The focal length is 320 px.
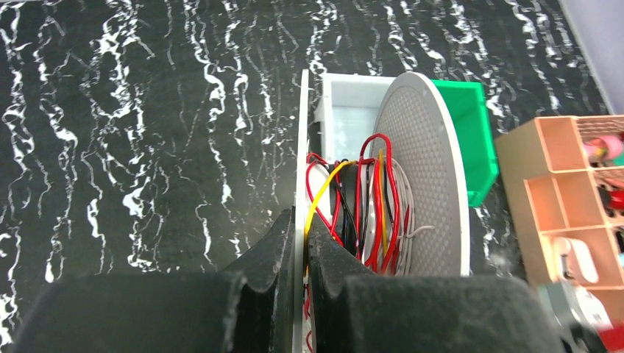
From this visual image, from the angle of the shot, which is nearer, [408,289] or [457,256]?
[408,289]

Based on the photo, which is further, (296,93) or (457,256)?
(296,93)

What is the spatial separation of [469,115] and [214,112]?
1.276ft

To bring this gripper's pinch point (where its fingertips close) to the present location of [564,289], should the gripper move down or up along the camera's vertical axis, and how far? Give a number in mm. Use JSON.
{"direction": "down", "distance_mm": 74}

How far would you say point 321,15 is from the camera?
55.5cm

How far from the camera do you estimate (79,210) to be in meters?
0.424

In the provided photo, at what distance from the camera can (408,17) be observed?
1.907 ft

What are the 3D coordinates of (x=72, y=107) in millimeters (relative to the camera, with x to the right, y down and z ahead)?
(-339, -104, 456)

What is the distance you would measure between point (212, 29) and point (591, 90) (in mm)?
707

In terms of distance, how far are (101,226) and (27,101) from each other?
0.216 metres

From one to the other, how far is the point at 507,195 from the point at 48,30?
76.8 cm

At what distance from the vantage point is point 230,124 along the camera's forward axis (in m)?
0.483

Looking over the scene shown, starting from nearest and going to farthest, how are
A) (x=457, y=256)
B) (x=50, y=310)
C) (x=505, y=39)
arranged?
(x=50, y=310) < (x=457, y=256) < (x=505, y=39)

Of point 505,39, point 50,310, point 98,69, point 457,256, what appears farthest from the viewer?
point 505,39

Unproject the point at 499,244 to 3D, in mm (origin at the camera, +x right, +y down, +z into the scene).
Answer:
(304, 102, 496)

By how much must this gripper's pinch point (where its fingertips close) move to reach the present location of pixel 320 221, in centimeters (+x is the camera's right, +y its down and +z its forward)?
(0.8, -0.1, -2.2)

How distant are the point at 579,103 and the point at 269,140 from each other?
0.582 meters

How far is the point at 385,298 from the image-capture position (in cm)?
3.2

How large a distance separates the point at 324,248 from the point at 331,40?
51.9 cm

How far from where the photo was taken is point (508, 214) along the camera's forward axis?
512mm

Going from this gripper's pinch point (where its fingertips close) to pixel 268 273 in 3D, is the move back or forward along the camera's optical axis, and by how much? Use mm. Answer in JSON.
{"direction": "back", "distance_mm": 72}

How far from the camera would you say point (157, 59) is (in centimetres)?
49.3

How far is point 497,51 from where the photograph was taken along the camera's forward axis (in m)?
0.590

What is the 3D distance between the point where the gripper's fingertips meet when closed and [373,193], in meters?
0.046

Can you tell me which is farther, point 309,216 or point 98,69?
point 98,69

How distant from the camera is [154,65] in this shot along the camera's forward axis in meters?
0.489

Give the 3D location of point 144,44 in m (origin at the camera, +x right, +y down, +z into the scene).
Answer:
(-0.254, -0.212, 0.496)
